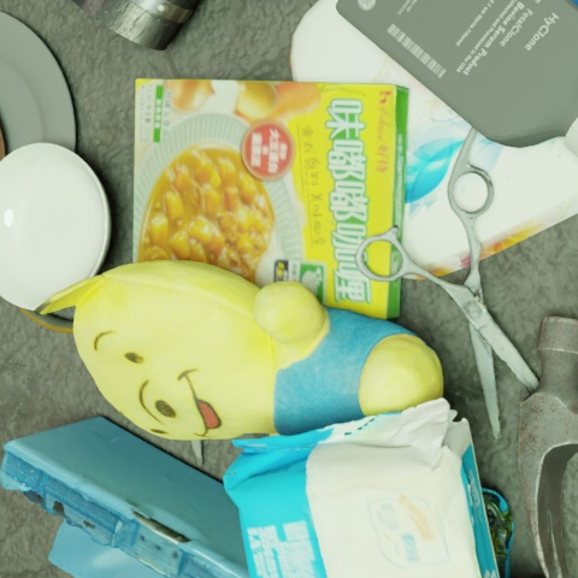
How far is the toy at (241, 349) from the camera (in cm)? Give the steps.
Endpoints: (76, 349), (434, 351)
Real size ~ 19.7 cm
Size in pixels = sqrt((434 - 76)**2 + (351 - 349)**2) = 358 px
Focal length ~ 1100 px
Depth = focal length * real size / size in pixels = 1100 * 19.7 / 358 = 60.5 cm
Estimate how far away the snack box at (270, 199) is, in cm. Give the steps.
Endpoints: (133, 196), (404, 196)
Real size ~ 15.8 cm
Size in pixels = 404 - 133 = 271 px
Depth = focal length * real size / size in pixels = 1100 * 15.8 / 271 = 64.1 cm
